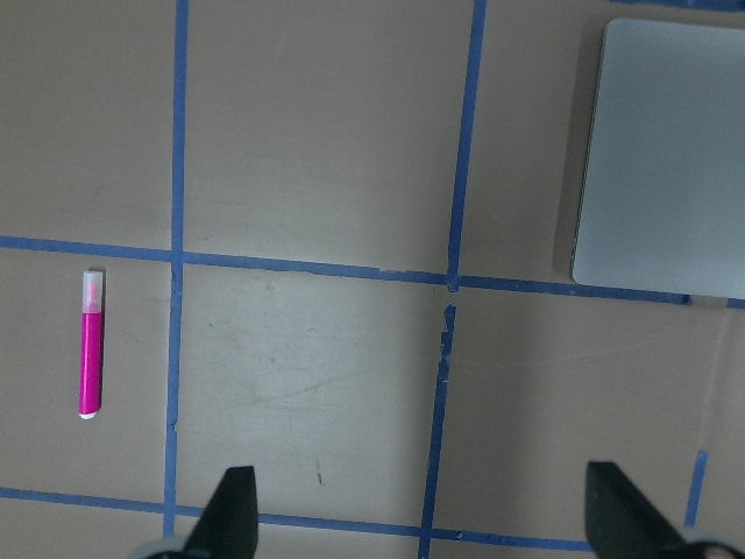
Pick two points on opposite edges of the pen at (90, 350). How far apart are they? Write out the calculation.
True size ≈ 13.4 cm
Edges: (89, 418), (93, 272)
Size in pixels = √((93 − 89)² + (418 − 272)²) = 146 px
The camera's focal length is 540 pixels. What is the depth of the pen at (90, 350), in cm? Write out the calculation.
Depth = focal length × true size / size in pixels = 540 × 13.4 / 146 = 49.6 cm
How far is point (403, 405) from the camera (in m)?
0.488
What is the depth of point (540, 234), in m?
0.461
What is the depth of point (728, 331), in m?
0.469
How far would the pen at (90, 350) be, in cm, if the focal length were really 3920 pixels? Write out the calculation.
Depth = focal length × true size / size in pixels = 3920 × 13.4 / 146 = 359.8 cm
